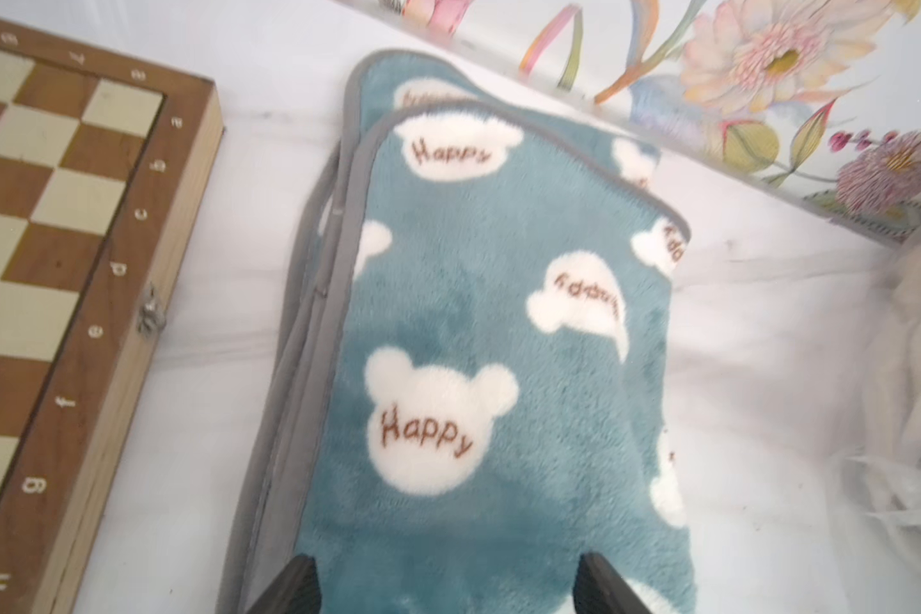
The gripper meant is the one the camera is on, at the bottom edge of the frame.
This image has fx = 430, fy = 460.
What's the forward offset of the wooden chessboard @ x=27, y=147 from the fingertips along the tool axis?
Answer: 12.9 cm
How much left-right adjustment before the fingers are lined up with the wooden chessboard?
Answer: left 17.4 cm
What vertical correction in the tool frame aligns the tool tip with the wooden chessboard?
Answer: up 7.4 cm
